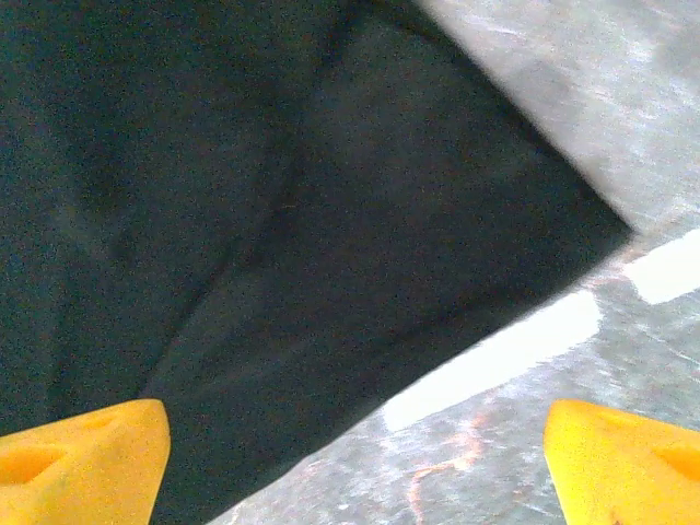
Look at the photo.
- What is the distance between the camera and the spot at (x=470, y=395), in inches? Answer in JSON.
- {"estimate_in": 8.7}
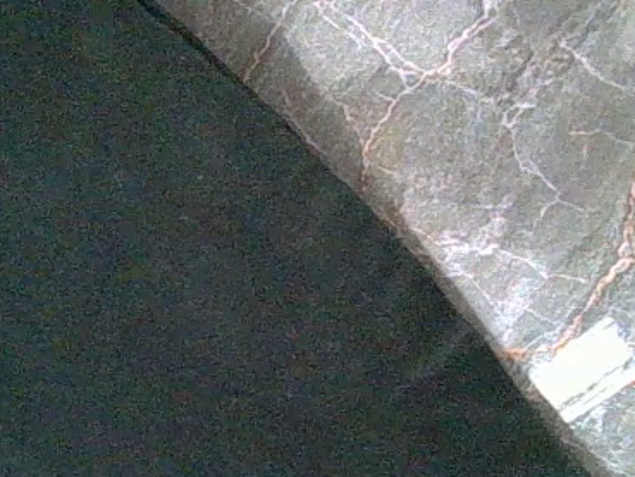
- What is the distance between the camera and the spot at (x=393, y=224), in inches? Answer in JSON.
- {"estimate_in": 5.9}
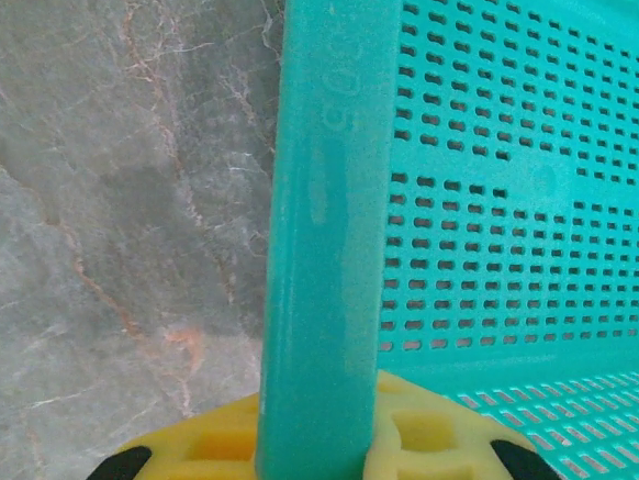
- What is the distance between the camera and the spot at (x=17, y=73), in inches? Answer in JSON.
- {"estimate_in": 5.8}
